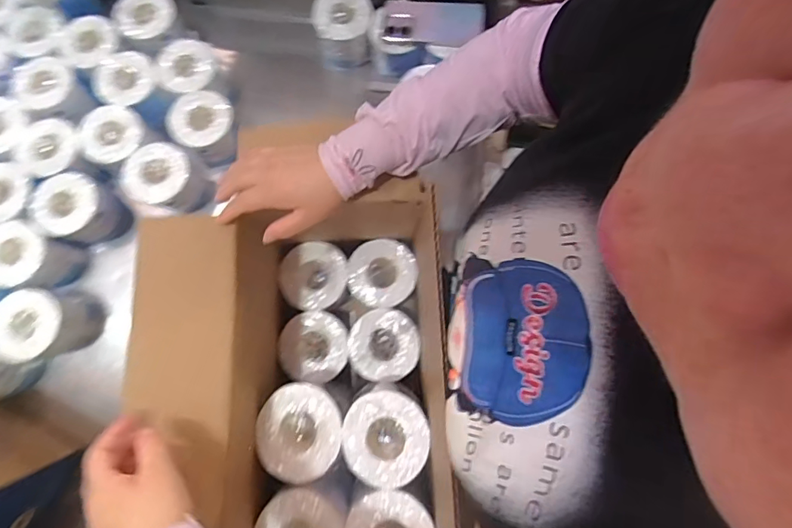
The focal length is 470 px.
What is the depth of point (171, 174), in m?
0.77
